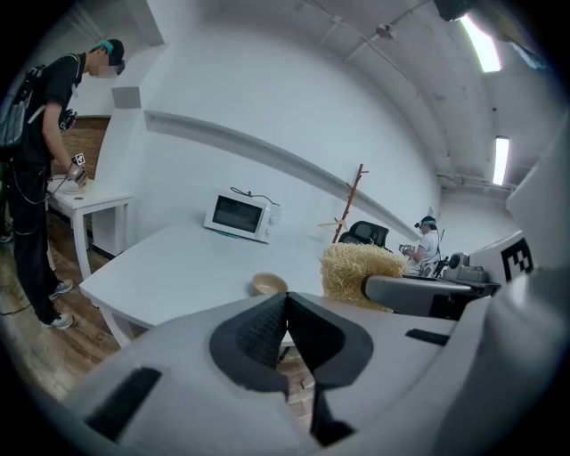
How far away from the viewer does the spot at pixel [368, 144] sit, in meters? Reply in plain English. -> From the viewpoint of this photo, the spot at pixel [368, 144] is 1.29 m away.
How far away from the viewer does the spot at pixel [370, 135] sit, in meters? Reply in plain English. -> From the viewpoint of this photo, the spot at pixel [370, 135] is 1.27 m away.
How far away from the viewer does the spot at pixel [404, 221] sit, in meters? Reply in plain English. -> From the viewpoint of this photo, the spot at pixel [404, 221] is 1.86 m away.
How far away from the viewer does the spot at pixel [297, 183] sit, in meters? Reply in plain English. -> From the viewpoint of this photo, the spot at pixel [297, 183] is 1.32 m away.
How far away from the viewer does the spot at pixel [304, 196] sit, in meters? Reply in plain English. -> From the viewpoint of this photo, the spot at pixel [304, 196] is 1.37 m away.
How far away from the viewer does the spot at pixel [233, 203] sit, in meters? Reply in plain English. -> From the viewpoint of this photo, the spot at pixel [233, 203] is 0.74 m away.
